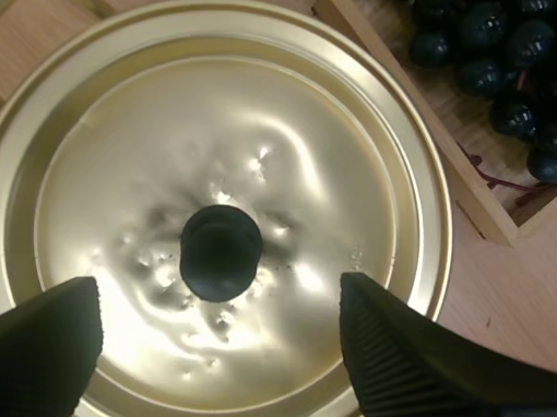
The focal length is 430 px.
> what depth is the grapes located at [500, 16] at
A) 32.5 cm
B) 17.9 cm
B) 17.9 cm
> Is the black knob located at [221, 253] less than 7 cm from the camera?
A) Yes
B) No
B) No
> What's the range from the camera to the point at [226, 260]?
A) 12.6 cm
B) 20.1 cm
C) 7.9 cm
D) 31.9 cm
A) 12.6 cm
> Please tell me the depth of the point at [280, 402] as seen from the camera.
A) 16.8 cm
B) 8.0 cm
A) 16.8 cm
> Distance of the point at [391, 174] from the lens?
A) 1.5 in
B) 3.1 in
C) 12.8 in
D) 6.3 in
D) 6.3 in
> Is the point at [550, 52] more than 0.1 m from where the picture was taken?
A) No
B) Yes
B) Yes
